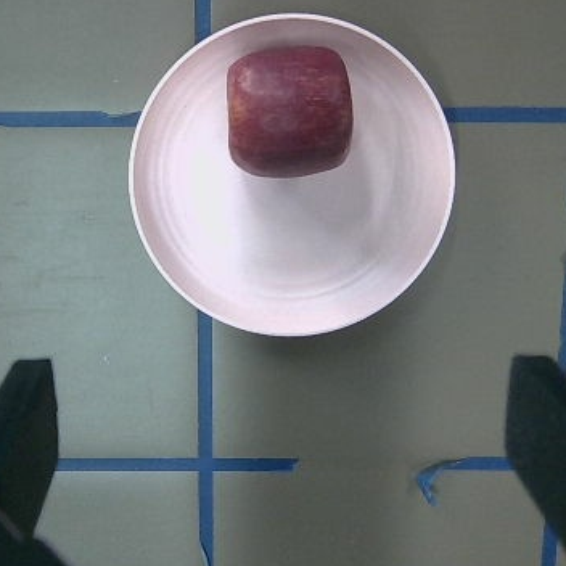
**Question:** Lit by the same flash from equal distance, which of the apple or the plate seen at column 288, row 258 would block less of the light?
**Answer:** the apple

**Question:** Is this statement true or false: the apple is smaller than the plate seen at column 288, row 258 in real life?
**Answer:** true

